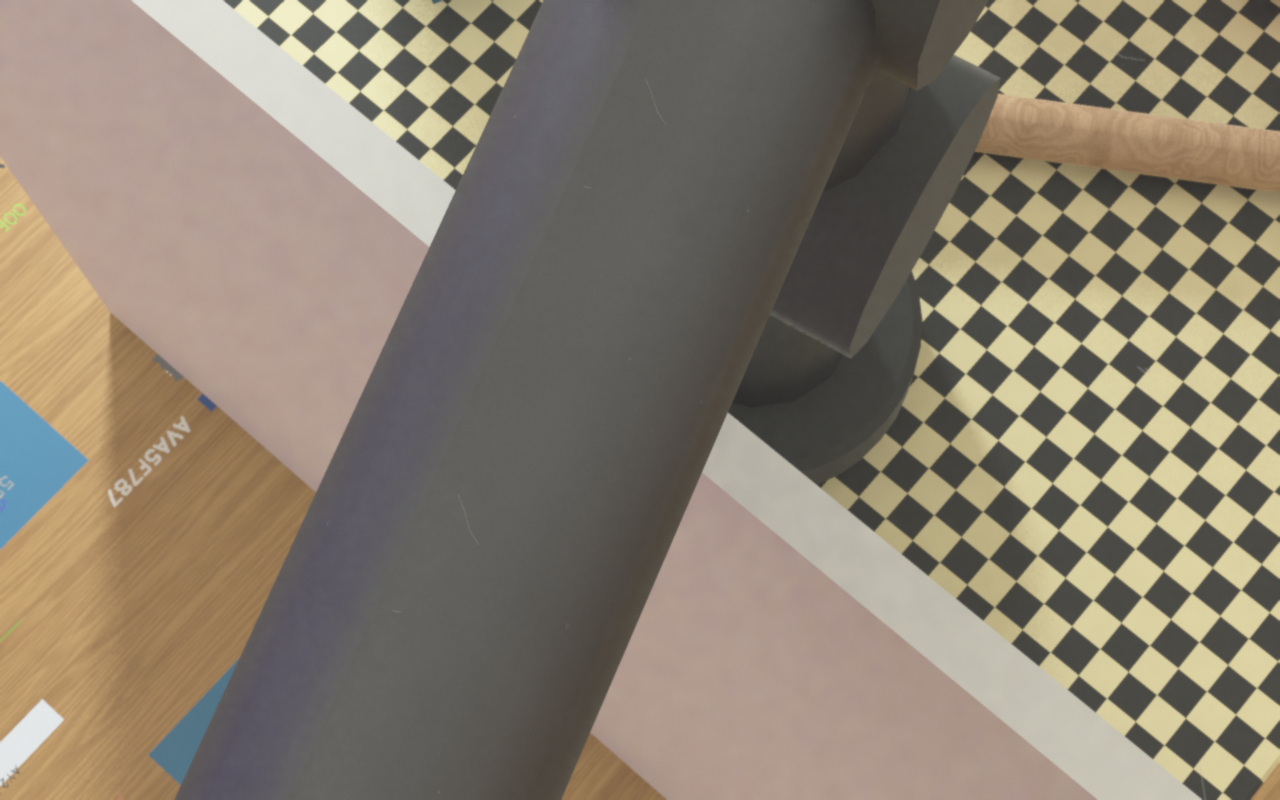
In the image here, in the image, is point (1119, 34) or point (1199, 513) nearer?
point (1199, 513)

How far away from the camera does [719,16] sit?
44.9 centimetres

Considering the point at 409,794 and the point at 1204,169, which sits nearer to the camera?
the point at 409,794

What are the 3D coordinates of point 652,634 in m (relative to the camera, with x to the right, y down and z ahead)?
(0.006, 0.106, 0.946)

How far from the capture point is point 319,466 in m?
1.36

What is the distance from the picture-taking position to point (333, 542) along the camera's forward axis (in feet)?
1.44

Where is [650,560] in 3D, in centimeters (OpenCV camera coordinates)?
(0.2, 3.5, 45.6)

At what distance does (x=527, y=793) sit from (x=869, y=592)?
220 mm

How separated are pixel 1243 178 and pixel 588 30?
488 mm

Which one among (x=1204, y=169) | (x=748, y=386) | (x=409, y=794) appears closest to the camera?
(x=409, y=794)

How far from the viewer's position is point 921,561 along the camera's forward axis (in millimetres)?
836

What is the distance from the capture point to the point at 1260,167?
0.86 metres

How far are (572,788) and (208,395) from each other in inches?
15.11

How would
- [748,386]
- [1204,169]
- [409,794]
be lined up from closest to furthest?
[409,794], [748,386], [1204,169]

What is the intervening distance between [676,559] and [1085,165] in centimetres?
25.5

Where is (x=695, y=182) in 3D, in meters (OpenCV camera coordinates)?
(0.012, -0.046, 0.446)

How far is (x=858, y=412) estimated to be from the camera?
819 millimetres

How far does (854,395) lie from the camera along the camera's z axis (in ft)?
2.69

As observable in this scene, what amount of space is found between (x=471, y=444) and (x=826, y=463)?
39.9 centimetres

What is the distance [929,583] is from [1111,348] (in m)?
0.26

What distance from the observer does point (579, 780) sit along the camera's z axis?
1431 millimetres

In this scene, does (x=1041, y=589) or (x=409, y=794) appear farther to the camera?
(x=1041, y=589)

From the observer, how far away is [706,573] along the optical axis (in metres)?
0.76
